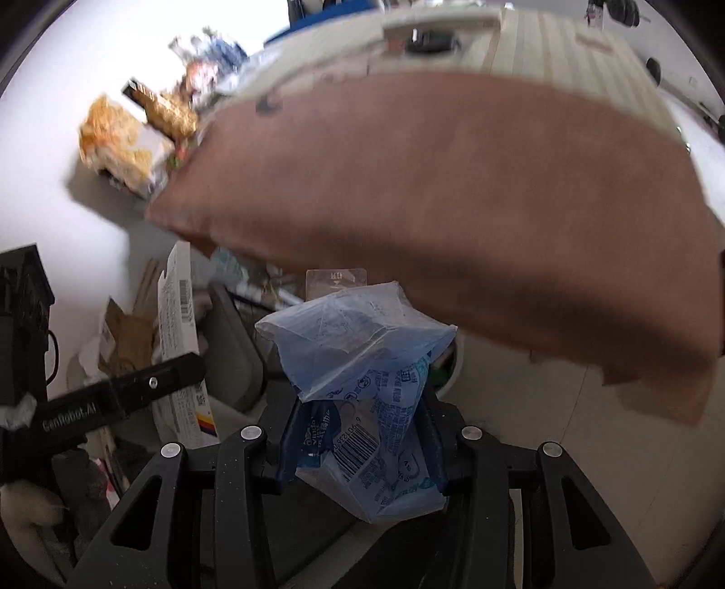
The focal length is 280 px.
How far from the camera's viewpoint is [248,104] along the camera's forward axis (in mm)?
419

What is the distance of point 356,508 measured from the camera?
95mm

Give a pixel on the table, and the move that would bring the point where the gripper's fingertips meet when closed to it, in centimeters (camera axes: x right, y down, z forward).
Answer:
(476, 190), offset (9.5, -13.4, 7.4)

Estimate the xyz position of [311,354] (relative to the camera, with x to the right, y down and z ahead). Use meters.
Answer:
(-0.016, 0.015, 0.088)

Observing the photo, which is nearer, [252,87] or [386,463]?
[386,463]

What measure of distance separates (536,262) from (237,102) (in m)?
0.644

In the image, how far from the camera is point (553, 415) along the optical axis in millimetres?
691

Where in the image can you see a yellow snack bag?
(118, 145)

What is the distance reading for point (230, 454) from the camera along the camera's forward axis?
0.065 m

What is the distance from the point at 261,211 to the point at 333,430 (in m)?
0.270

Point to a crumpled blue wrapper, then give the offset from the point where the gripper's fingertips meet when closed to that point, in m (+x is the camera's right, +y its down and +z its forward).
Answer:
(358, 358), offset (-0.002, -0.021, -0.044)

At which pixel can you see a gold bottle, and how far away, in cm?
(168, 113), 41.8 cm

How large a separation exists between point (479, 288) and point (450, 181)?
0.097 metres

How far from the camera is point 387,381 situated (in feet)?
0.295

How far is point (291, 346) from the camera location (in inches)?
3.49

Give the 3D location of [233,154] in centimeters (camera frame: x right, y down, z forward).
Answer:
(-20.5, -24.9, 36.7)

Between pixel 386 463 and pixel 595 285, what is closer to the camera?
pixel 386 463

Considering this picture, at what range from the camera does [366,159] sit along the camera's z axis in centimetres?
25.4

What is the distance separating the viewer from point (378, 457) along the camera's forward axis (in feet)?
0.317

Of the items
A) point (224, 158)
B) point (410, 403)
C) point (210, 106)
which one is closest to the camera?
point (410, 403)

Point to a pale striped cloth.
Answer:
[567,50]

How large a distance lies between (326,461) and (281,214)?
0.826ft
